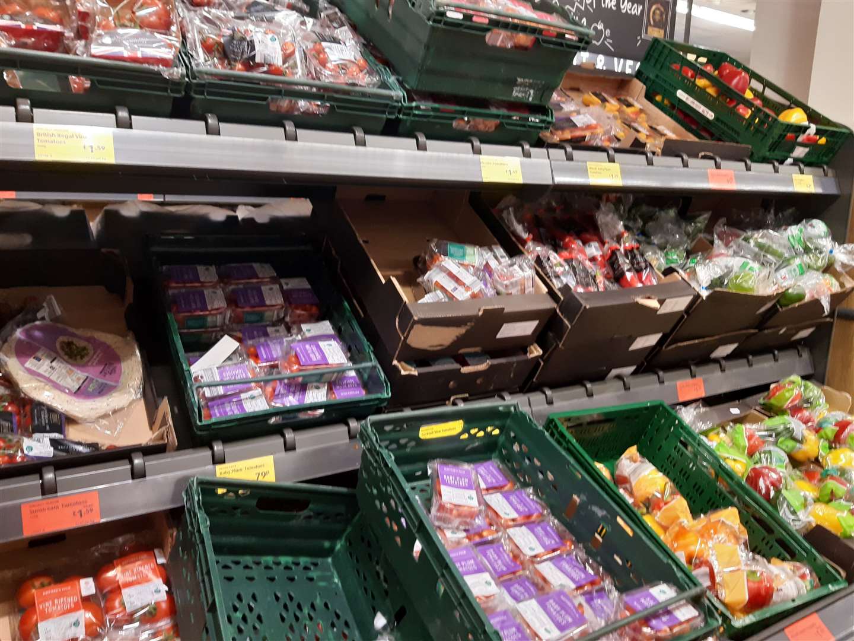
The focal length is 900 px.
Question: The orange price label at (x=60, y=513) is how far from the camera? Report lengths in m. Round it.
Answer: Roughly 1.49 meters.

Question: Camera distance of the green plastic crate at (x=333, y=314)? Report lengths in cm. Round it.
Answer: Roughly 199 centimeters.

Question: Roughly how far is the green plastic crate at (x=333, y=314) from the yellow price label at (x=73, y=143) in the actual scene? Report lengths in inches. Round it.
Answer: Roughly 29 inches.

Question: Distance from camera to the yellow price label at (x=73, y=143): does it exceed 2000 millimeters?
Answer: No.

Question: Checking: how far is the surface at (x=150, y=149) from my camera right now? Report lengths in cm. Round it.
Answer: Roughly 144 centimeters.

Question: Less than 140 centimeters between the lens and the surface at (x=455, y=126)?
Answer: No.

